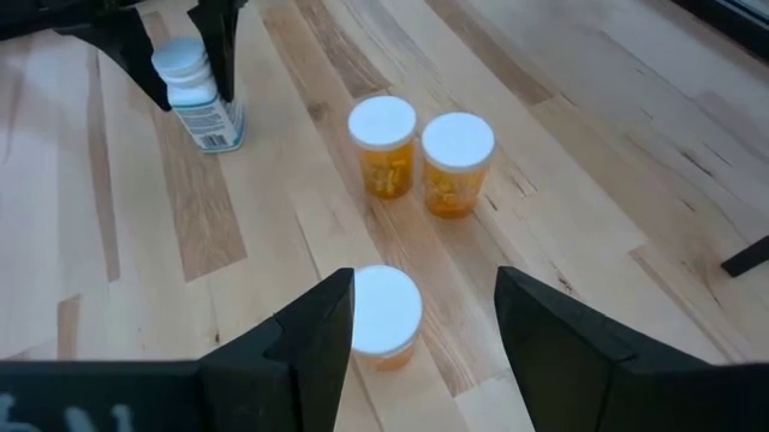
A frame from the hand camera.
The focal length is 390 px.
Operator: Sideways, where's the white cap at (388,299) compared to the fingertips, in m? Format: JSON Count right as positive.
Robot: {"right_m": -0.011}
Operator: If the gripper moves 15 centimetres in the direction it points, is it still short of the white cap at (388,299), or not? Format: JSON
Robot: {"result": false}
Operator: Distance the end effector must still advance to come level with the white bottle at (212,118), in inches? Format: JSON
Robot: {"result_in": 8.7}
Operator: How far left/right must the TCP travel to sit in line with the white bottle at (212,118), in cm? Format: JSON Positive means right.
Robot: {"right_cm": -15.2}
